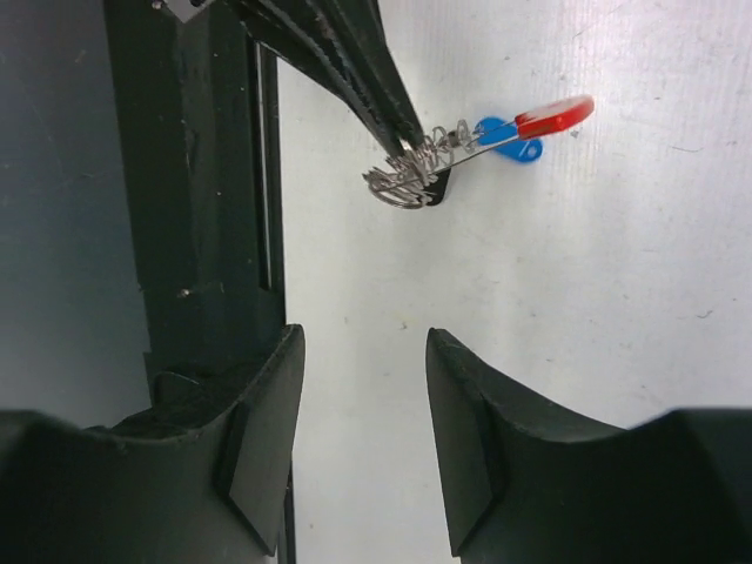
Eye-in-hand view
Question: How far is it, along the gripper's heading, from the fingertips to the blue tag located at (523, 152), in centimetres? Round it.
Answer: about 20 centimeters

Question: What side-to-side motion aligns the claw with the blue tag located at (523, 152), in centimetres? Round it.
Answer: right by 11 centimeters

